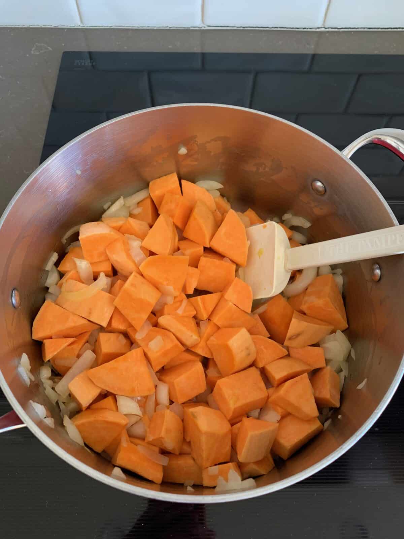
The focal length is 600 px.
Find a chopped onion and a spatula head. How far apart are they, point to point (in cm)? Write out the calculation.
Chopped onion: at (75, 372), depth ≈ 42.3 cm
Spatula head: at (266, 260), depth ≈ 45.9 cm
Offset in the image plane ≈ 16.0 cm
Depth offset = 45.9 − 42.3 = 3.6 cm
Total distance = √(offset in the image plane² + depth offset²) = √(16.0² + 3.6²) = 16.4 cm
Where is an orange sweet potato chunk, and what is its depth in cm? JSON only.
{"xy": [124, 375], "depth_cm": 40.9}
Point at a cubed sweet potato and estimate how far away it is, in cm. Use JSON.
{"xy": [232, 349], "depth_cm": 41.7}
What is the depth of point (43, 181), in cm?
41.5
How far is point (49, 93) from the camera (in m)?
0.528
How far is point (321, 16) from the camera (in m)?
0.551
